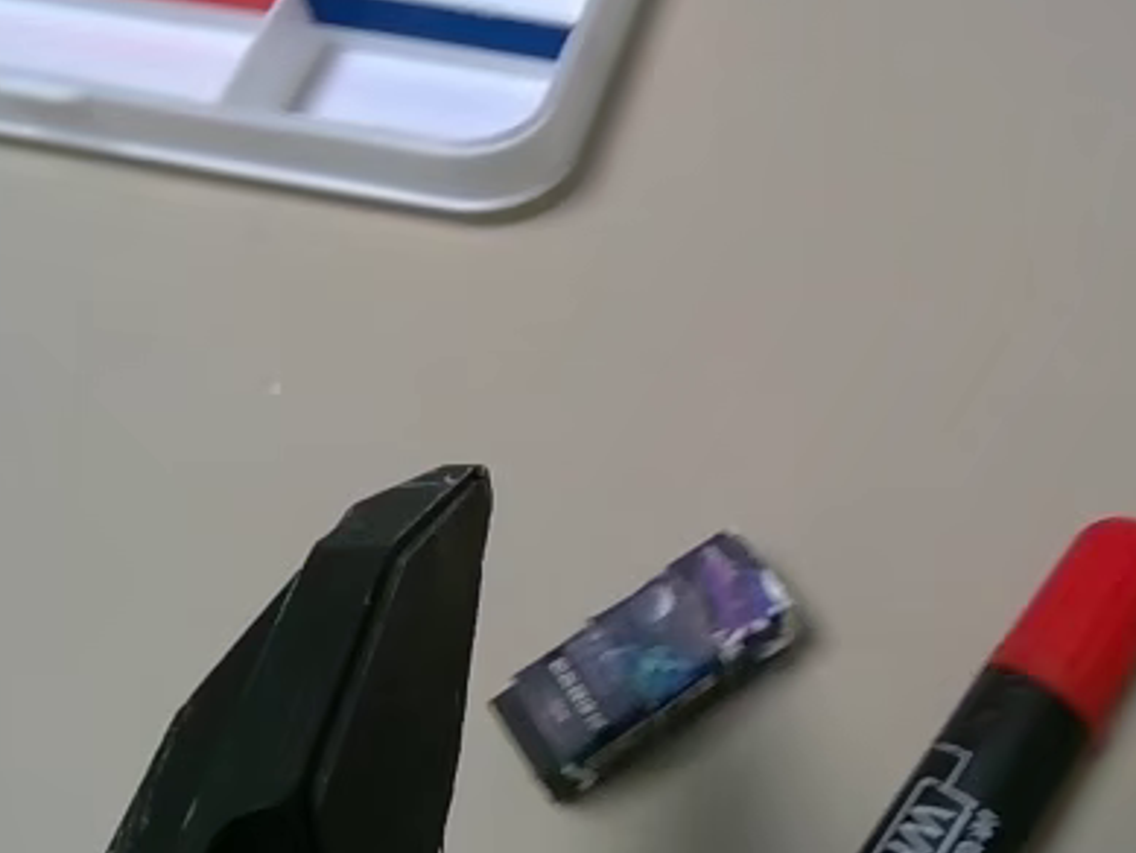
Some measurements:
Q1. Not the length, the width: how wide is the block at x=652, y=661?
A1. 1.7cm

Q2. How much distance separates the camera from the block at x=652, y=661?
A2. 15.5cm

